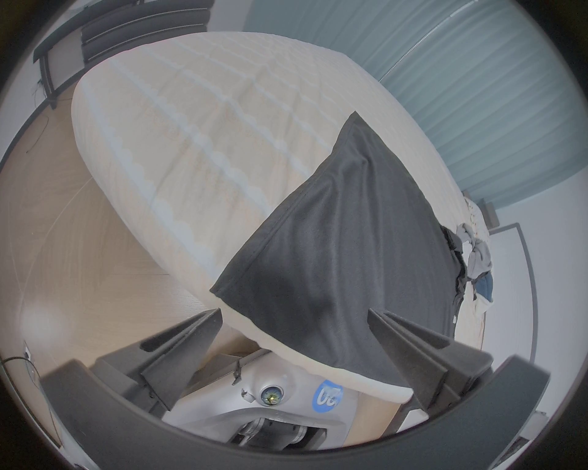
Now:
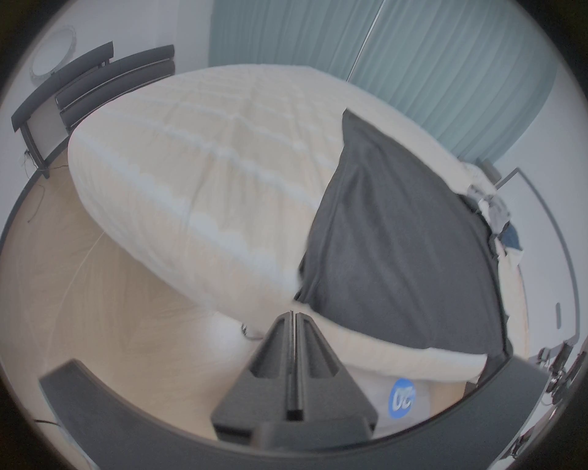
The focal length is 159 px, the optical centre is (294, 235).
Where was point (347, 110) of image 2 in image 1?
[356, 114]
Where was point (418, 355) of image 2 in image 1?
[328, 369]
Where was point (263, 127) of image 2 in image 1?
[251, 116]
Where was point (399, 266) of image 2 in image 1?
[330, 289]
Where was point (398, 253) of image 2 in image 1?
[335, 277]
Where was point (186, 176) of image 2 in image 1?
[159, 160]
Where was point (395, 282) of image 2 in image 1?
[319, 302]
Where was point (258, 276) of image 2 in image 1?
[196, 266]
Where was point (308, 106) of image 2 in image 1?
[314, 100]
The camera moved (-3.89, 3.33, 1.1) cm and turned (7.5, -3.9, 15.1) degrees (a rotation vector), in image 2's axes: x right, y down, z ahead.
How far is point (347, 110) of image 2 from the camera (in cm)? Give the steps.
Match in image 1: (356, 114)
Lens distortion: too large to triangulate
Depth: about 31.6 cm
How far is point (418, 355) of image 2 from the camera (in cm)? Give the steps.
Match in image 1: (328, 369)
Lens distortion: too large to triangulate
Depth: about 11.5 cm
